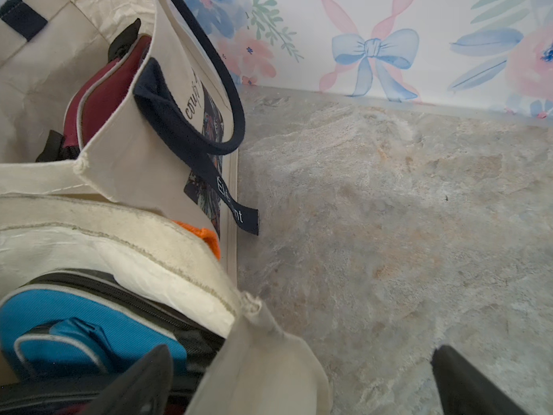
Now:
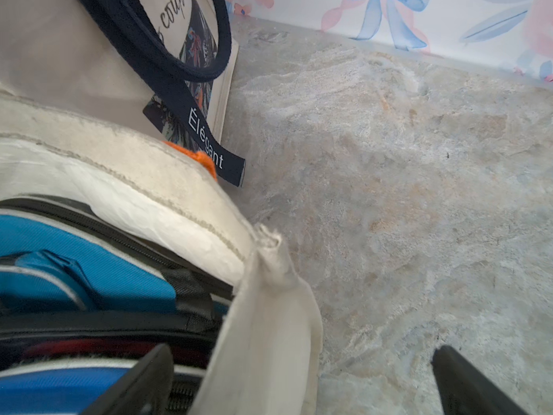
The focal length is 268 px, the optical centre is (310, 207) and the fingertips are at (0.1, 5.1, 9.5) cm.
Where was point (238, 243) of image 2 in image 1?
[234, 306]
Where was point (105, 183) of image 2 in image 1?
[127, 256]
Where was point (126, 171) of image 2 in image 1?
[145, 246]
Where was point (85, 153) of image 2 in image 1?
[113, 232]
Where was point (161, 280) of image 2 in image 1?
[174, 341]
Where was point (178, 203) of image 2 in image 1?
[187, 271]
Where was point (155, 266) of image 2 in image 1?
[169, 328]
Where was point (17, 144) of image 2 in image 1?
[55, 230]
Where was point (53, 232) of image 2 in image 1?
[82, 302]
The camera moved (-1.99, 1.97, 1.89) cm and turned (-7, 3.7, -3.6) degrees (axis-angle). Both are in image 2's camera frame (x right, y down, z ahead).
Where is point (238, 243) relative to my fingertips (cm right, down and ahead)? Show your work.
Match in image 1: (234, 306)
Lens distortion: small, but non-square pixels can throw off triangulation
Estimated depth ~ 13.8 cm
Right of the camera = (x - centre x) * depth / focal length = (238 - 310) * 13.8 / 268 = -3.7 cm
Down from the camera = (y - centre y) * depth / focal length = (243 - 207) * 13.8 / 268 = 1.9 cm
Offset = (right, down, depth) - fingertips = (-3.7, 1.9, 13.8) - (0.1, 5.1, 9.5) = (-3.8, -3.2, 4.3) cm
If I closed now, would that point be between the fingertips? no
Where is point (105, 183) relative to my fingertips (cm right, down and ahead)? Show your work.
Match in image 1: (127, 256)
Lens distortion: small, but non-square pixels can throw off triangulation
Estimated depth ~ 14.1 cm
Right of the camera ~ -10.8 cm
Down from the camera ~ -1.1 cm
Offset = (right, down, depth) - fingertips = (-10.8, -1.1, 14.1) - (0.1, 5.1, 9.5) = (-10.9, -6.2, 4.6) cm
If I closed now, would that point be between the fingertips? no
